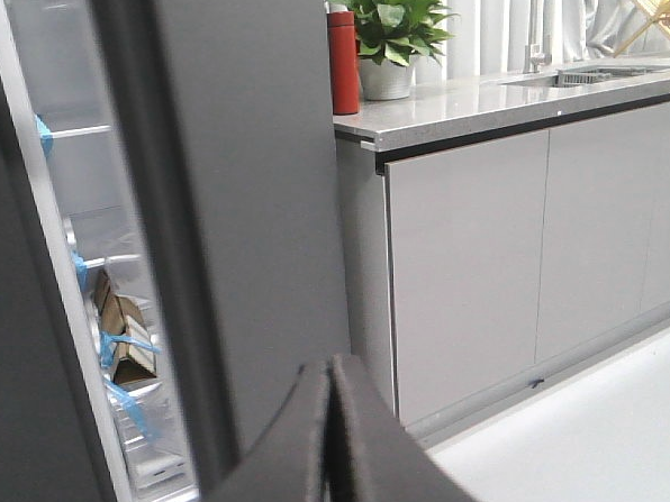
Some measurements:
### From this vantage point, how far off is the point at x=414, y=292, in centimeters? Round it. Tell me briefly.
The point at x=414, y=292 appears at a camera distance of 119 cm.

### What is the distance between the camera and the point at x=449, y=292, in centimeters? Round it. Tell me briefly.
The z-distance from the camera to the point at x=449, y=292 is 125 cm.

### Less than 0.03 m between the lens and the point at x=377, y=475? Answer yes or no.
no

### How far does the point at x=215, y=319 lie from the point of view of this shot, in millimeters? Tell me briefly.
The point at x=215, y=319 appears at a camera distance of 344 mm.

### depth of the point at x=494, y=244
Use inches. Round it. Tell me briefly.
Relative to the camera, the point at x=494, y=244 sits at a depth of 51 in.

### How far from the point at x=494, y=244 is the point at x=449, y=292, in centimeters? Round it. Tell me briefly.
Going straight from the point at x=449, y=292 to the point at x=494, y=244 covers 16 cm.

